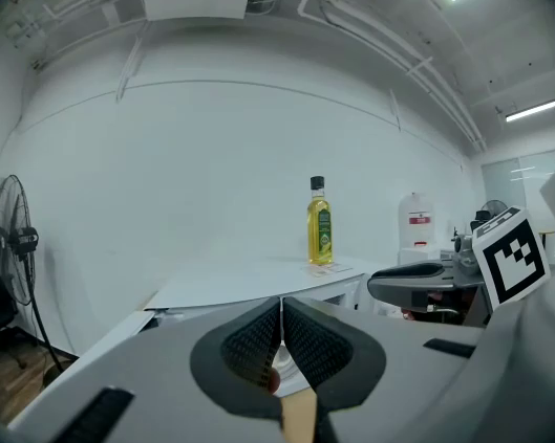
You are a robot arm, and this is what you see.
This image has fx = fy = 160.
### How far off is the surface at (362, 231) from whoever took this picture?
I'd estimate 43.6 in.

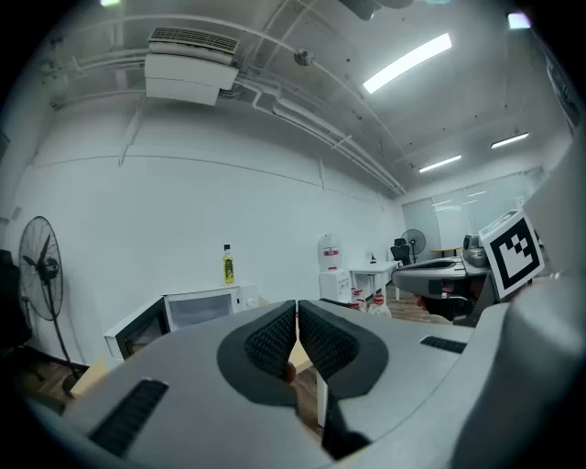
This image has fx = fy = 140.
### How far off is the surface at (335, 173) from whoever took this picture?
I'd estimate 97.9 in.

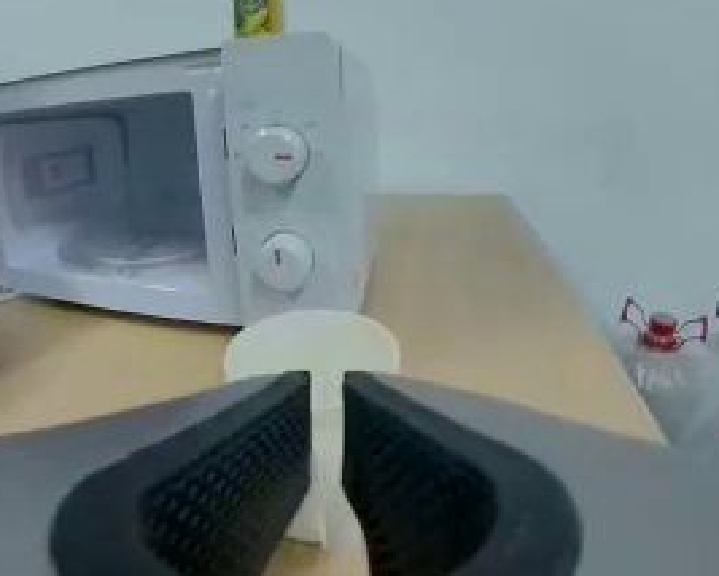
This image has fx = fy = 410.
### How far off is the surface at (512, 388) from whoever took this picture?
I'd estimate 11.9 in.

